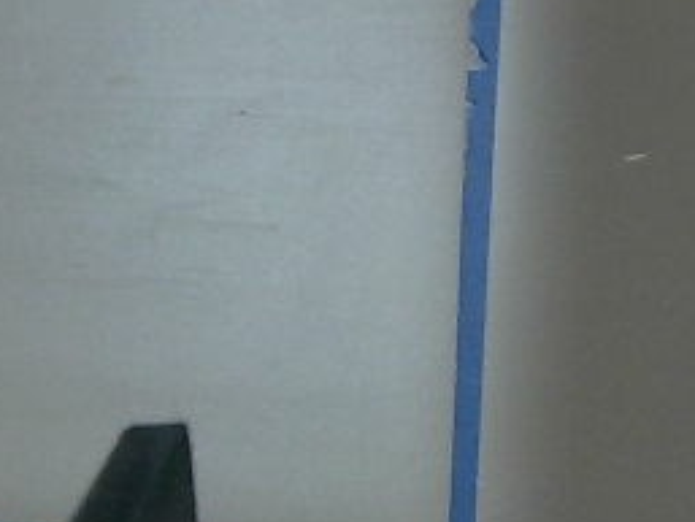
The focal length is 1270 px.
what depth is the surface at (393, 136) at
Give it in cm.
41.4 cm
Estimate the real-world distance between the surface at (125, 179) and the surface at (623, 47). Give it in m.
0.172 m
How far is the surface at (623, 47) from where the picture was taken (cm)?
39.0 cm
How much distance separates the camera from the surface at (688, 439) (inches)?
17.5 in
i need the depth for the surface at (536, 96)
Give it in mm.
401 mm
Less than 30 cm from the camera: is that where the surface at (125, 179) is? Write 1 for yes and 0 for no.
0
